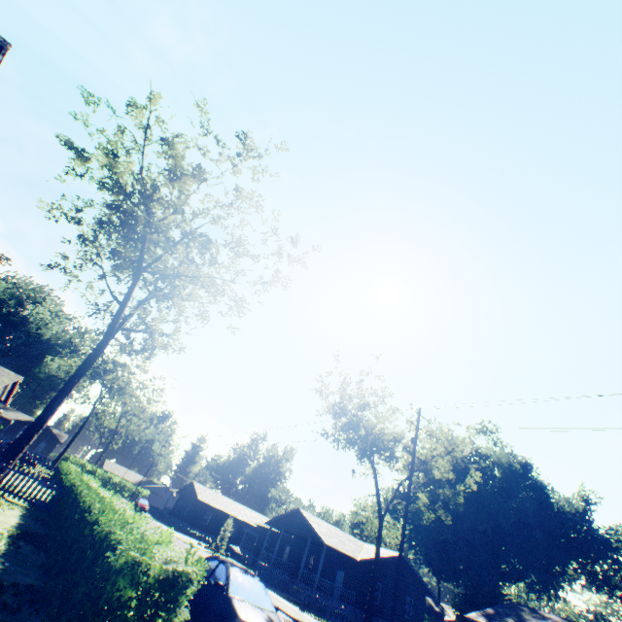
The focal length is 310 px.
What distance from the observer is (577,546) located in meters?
42.4

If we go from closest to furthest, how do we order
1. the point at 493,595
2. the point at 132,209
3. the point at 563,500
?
1. the point at 132,209
2. the point at 493,595
3. the point at 563,500

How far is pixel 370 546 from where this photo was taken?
3512 centimetres

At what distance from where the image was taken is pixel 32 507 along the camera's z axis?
14969 millimetres

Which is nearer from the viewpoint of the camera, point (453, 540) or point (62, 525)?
point (62, 525)

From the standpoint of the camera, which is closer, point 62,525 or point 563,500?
point 62,525

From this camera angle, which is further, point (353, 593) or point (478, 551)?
point (478, 551)

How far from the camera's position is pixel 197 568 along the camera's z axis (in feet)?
14.8

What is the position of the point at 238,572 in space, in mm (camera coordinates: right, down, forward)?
(-2099, 7593, 9016)

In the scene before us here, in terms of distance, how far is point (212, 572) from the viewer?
919cm

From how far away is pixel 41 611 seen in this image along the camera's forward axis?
5.92 meters

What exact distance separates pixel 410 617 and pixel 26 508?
120ft

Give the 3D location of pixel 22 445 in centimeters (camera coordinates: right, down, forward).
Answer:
(-1446, 675, 1560)

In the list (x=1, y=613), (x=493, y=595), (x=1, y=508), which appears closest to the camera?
(x=1, y=613)

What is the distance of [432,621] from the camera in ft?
166

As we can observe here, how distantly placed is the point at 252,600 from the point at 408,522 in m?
45.6

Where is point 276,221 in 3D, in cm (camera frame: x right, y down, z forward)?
(-228, -594, 2055)

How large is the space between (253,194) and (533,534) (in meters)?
57.5

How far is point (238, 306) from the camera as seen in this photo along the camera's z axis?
19531 millimetres

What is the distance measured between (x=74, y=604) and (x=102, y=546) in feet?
2.65

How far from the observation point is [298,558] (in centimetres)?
3656

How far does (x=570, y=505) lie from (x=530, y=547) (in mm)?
7965

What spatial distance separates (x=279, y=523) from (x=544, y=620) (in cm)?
2421
